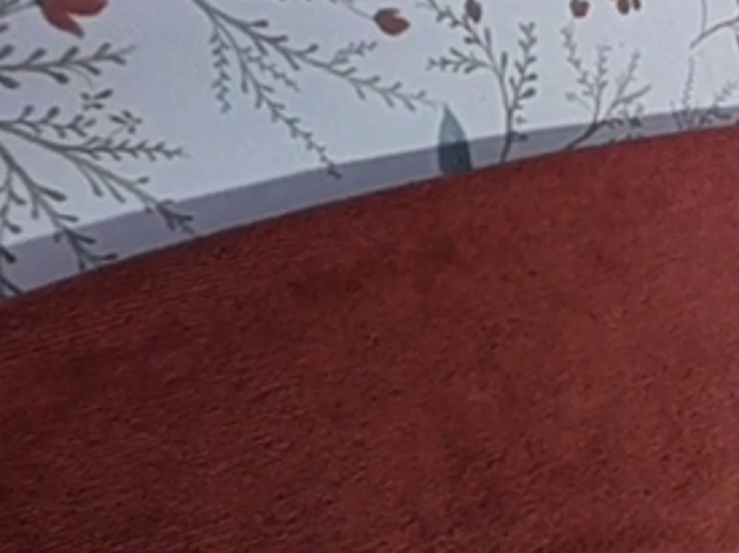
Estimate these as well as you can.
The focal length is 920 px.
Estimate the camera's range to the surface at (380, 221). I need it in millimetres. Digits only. 202
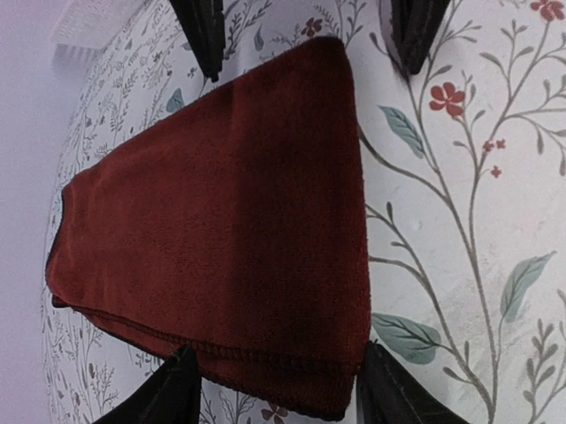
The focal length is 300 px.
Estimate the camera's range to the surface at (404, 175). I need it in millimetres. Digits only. 104
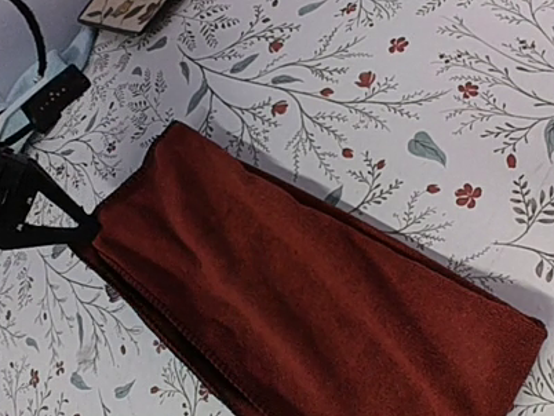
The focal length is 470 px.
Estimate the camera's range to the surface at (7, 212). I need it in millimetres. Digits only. 300
